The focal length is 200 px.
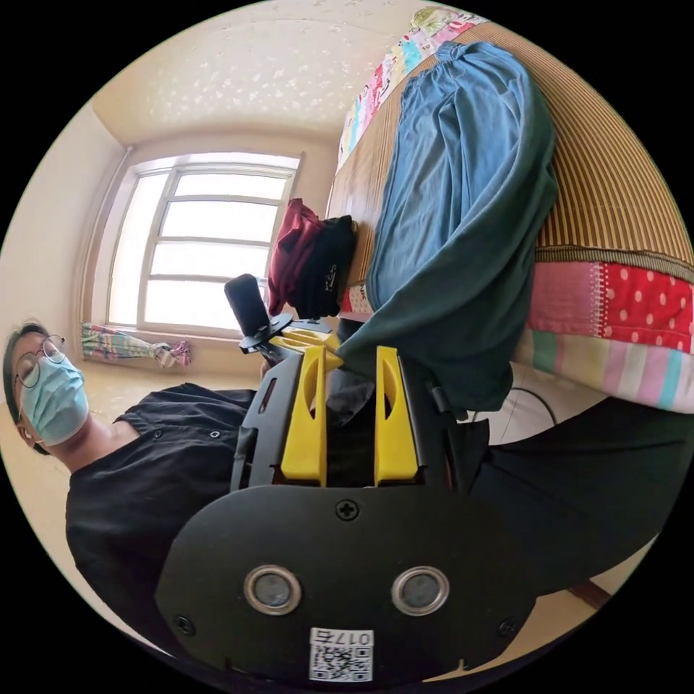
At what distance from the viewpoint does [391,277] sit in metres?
0.370

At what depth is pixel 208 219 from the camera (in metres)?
1.405

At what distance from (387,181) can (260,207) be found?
1766 mm

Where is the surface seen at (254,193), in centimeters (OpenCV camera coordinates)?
(-89.7, -156.2, 148.4)

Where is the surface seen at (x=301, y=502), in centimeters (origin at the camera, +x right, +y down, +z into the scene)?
(-1.2, 4.0, 4.5)

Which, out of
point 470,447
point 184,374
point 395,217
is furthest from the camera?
point 184,374

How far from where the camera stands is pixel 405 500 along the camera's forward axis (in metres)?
0.046

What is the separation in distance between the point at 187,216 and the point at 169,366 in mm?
1440

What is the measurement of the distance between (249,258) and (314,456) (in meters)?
2.006

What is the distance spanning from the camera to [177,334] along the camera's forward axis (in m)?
1.485

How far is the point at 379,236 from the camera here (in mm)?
423

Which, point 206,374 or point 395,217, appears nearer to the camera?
point 395,217

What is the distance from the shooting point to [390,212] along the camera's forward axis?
38.7 centimetres

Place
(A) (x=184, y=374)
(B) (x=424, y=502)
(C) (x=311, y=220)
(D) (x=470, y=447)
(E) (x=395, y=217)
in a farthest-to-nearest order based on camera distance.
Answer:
(A) (x=184, y=374) → (C) (x=311, y=220) → (E) (x=395, y=217) → (D) (x=470, y=447) → (B) (x=424, y=502)

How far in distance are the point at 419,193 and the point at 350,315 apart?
0.403 metres

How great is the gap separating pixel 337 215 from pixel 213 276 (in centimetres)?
135.1

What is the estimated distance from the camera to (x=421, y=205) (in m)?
0.283

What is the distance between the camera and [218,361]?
157.4 centimetres

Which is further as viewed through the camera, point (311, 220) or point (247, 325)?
point (311, 220)

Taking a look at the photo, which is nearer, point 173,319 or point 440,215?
point 440,215

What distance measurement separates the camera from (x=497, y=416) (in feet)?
2.296

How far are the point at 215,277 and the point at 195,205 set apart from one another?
84.0 centimetres

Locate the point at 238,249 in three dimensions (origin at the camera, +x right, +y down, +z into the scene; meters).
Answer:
(-0.994, -0.967, 1.566)
